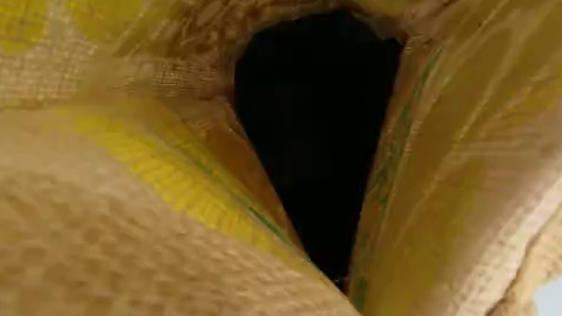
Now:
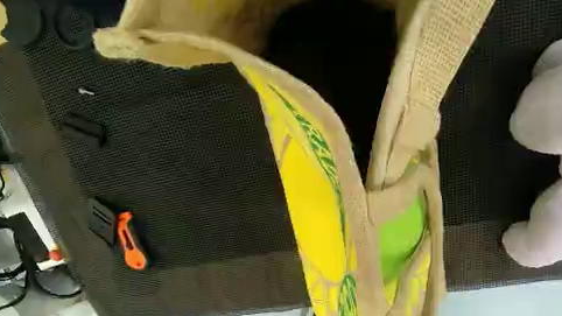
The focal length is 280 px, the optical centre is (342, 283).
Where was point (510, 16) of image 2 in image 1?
out of view
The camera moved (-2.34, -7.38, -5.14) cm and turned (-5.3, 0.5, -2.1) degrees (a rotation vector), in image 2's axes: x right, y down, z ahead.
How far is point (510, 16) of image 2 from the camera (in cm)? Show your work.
Same point in image 1: out of view, so can't triangulate
Depth ~ 33.6 cm
